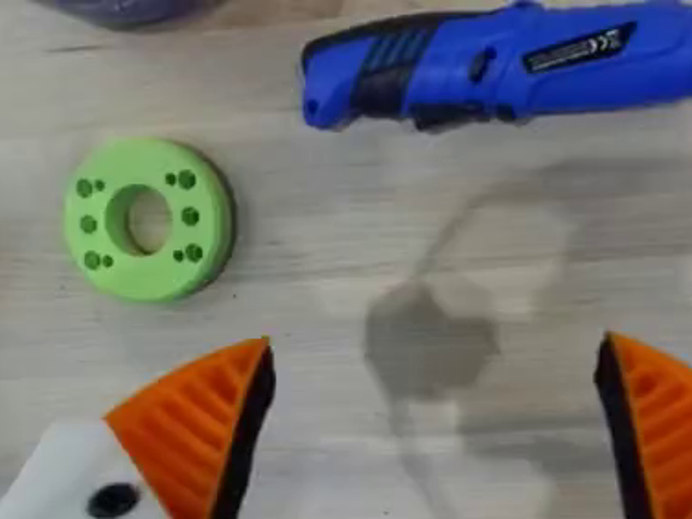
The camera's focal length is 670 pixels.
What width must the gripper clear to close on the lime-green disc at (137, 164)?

3.6 in.

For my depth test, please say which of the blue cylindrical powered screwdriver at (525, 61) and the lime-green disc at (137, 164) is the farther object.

The lime-green disc.

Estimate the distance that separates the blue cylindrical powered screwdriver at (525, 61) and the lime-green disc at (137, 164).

8.1 in.

